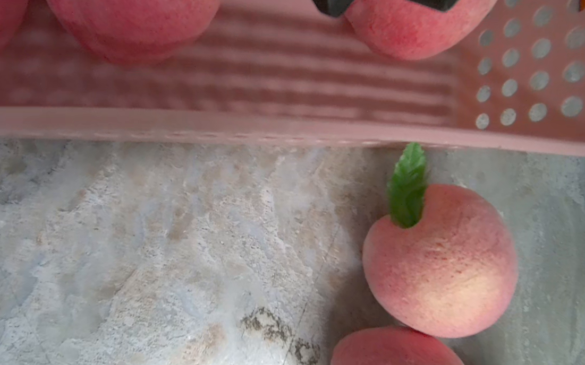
Pick the nearer of pixel [56, 240] and pixel [146, 31]. Return JSON.
Answer:
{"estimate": "pixel [146, 31]"}
Pick the nearer of pixel [561, 319] and pixel [48, 34]. Return JSON.
Answer:
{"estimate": "pixel [48, 34]"}
the camera and pixel [145, 246] less than 16 in apart? Return JSON.
Answer:
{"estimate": true}
Camera-to-pixel [452, 217] range? Measure in inches. Return JSON.
Answer:
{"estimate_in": 6.9}
How far is pixel [6, 58] from where the picture was taken? Measure in inches. Return JSON.
Answer:
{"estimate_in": 5.9}
distance from pixel [561, 319] to pixel [145, 246]? Measure in inches. Return JSON.
Answer:
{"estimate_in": 12.3}
I want to know how far pixel [452, 217] is from pixel [56, 240]. Measure in inches. Return JSON.
Answer:
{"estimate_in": 7.4}
